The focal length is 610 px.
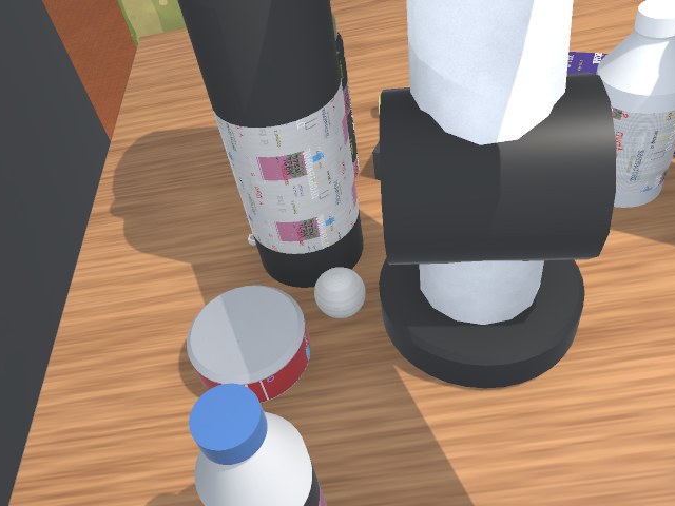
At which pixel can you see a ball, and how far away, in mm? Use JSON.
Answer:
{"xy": [340, 292], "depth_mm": 433}

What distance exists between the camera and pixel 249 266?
50.9cm

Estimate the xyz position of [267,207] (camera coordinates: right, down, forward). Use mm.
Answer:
(-50, -32, 425)

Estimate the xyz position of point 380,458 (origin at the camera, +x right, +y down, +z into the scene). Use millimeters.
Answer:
(26, 128, 381)

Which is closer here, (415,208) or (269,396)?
(415,208)

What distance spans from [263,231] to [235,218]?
11.0 centimetres

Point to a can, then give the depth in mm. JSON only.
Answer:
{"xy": [250, 341], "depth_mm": 411}

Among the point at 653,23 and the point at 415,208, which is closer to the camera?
the point at 415,208

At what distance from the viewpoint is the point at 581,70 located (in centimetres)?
61.4

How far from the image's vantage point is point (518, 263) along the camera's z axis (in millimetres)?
359

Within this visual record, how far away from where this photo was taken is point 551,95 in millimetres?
303

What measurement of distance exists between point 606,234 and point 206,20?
0.240 meters

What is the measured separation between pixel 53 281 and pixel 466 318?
1.778ft

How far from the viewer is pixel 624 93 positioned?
43.4cm

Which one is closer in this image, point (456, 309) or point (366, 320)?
point (456, 309)

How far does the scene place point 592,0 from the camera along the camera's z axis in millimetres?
736

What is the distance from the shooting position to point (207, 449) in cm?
23.5

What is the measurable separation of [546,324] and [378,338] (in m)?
0.116

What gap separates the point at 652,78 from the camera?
1.391 feet

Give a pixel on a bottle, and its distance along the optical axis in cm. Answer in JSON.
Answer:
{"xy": [649, 98], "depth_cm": 42.8}
